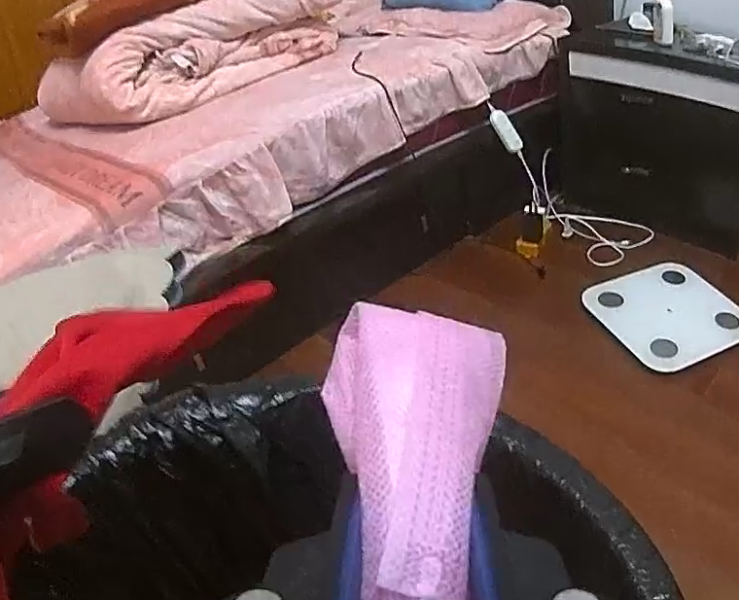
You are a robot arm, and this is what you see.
| further back: the surface at x=17, y=103 or the surface at x=230, y=133 | the surface at x=17, y=103 |
| depth at the surface at x=734, y=556 | 657 mm |
| Euclidean the surface at x=734, y=556–the surface at x=17, y=103 | 3620 mm |
| nearer the camera, the surface at x=368, y=429 or the surface at x=152, y=203 | the surface at x=368, y=429 |
| dist the surface at x=230, y=133 to the surface at x=368, y=429 | 1031 mm |
| the surface at x=659, y=124 or the surface at x=285, y=592 in front | the surface at x=285, y=592 |
